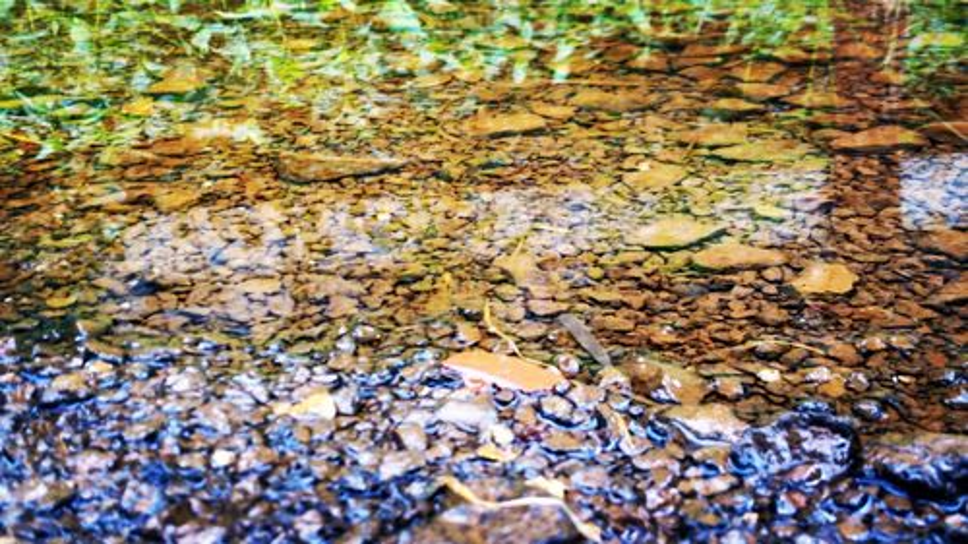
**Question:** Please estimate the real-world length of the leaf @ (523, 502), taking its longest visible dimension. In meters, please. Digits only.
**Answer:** 0.110

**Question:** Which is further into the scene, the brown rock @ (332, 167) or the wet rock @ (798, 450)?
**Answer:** brown rock

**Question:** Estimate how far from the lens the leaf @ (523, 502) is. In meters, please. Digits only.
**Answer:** 0.880

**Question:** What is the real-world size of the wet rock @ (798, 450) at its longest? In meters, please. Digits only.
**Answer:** 0.089

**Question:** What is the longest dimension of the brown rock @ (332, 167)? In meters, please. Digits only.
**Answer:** 0.129

